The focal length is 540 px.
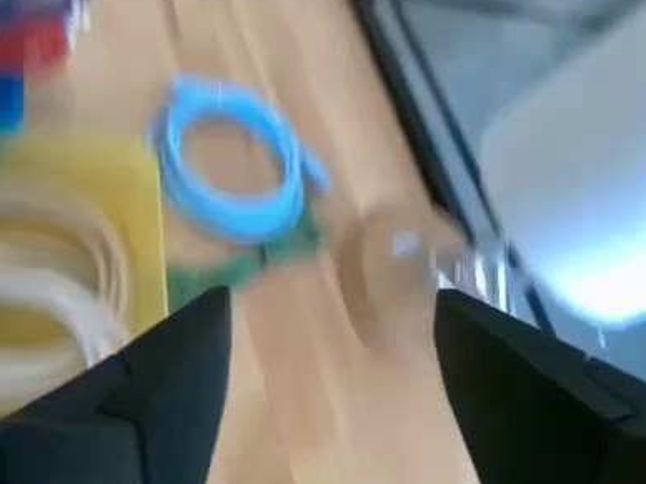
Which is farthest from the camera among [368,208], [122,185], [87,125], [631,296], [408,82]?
[408,82]

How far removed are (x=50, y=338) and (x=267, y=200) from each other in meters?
0.202

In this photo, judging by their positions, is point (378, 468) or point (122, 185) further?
point (378, 468)

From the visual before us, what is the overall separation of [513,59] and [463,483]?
2.502 metres

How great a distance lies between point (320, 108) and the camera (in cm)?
54.7

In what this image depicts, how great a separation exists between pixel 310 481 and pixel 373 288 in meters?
0.153

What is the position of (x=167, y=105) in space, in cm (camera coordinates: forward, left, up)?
(45.2, 13.3, 11.6)

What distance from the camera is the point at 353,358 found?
1.483ft

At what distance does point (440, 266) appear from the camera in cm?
47.7

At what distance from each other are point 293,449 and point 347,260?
0.161 m

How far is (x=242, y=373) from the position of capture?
39.8cm

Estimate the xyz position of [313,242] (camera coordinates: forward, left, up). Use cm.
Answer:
(47.0, 0.9, 0.0)

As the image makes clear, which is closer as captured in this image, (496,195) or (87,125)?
(496,195)

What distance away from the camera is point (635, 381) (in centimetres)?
7.4

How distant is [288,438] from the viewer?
398 mm

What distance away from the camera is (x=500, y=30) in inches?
103.28

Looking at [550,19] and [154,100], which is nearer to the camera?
[154,100]

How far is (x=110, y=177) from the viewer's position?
36.1 centimetres

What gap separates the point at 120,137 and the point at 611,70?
0.336 m

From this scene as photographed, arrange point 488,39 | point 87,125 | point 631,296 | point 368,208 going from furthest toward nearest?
point 488,39 > point 368,208 > point 87,125 > point 631,296

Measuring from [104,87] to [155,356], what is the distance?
1.347 feet

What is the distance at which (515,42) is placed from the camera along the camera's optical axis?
8.735ft

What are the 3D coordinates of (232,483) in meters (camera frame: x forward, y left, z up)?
(0.365, 0.061, -0.160)
